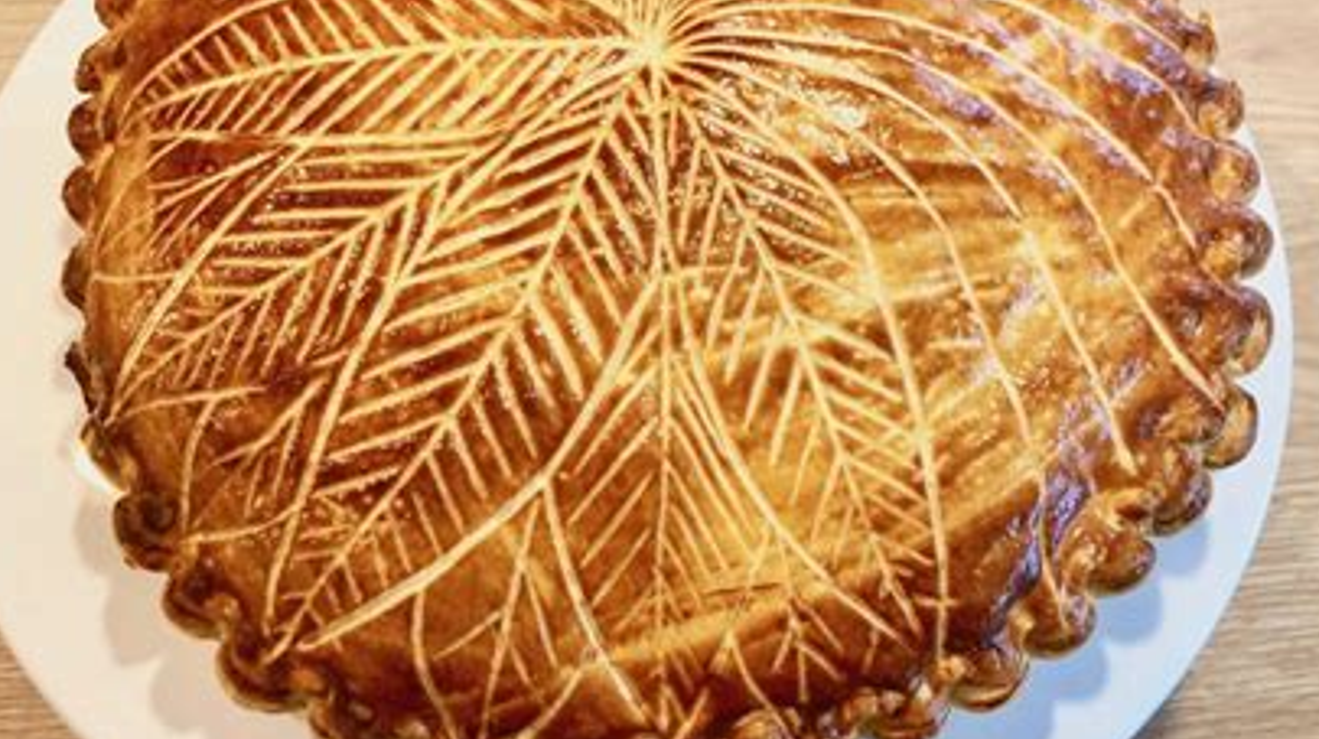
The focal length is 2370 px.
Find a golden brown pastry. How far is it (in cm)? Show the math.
Location: (652, 262)
Edge pixels: (76, 281), (1268, 242)
Size in the image = sqrt((1268 - 76)**2 + (281 - 242)**2) = 1193 px
Actual size ~ 26.5 cm
Depth = focal length * actual size / size in the image = 2370 * 26.5 / 1193 = 52.6 cm
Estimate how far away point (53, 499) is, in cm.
59.3
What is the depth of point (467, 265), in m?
0.514
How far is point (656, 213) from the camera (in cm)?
51.4
